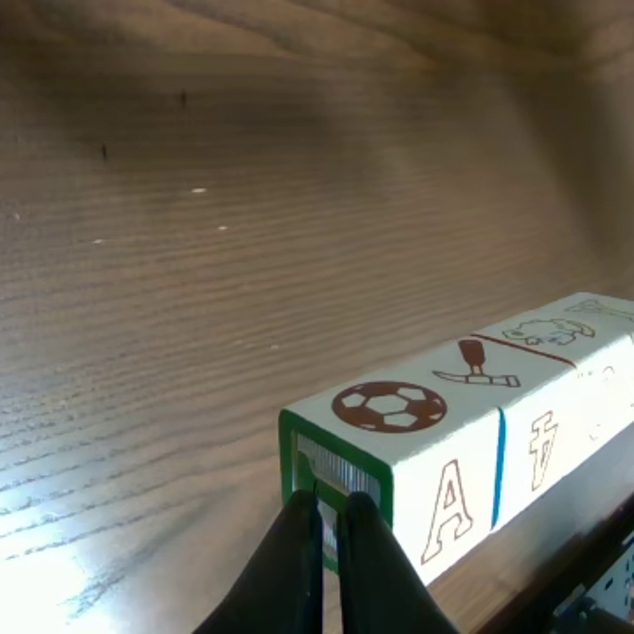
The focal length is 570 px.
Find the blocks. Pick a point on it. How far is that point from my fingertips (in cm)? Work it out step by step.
Where the fingertips would meet: pixel (325, 521), depth ≈ 9.5 cm
Blocks: pixel (522, 423), depth ≈ 11.1 cm
Forward = object depth − fingertip depth = 11.1 − 9.5 = 1.6 cm
Right of the fingertips ≈ 3.8 cm
Down from the fingertips ≈ -1.3 cm
Straight-line distance = √(forward² + right² + down²) = √(1.6² + 3.8² + (-1.3)²) = 4.3 cm
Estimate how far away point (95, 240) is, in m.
0.203
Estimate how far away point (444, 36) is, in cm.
30.6
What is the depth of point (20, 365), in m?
0.191
